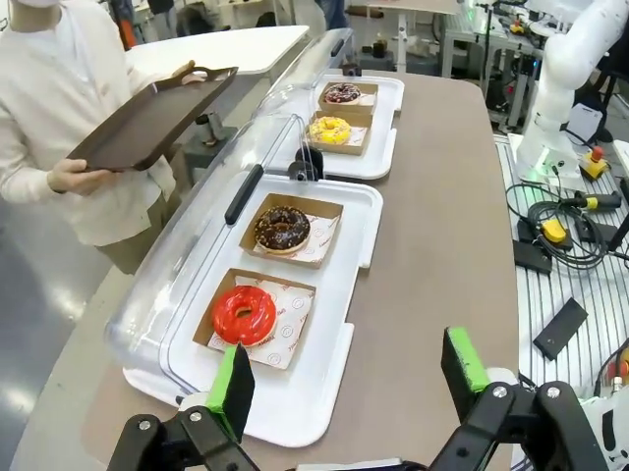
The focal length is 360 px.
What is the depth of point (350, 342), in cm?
45.2
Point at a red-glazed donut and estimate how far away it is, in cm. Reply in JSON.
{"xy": [250, 329], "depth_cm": 46.1}
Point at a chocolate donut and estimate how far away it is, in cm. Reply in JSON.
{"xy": [282, 228], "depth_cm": 58.1}
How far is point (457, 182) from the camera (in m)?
0.669
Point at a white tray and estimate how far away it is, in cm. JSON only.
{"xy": [370, 166], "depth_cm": 69.3}
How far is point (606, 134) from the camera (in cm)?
225.5
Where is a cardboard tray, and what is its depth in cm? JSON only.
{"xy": [317, 208], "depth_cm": 61.6}
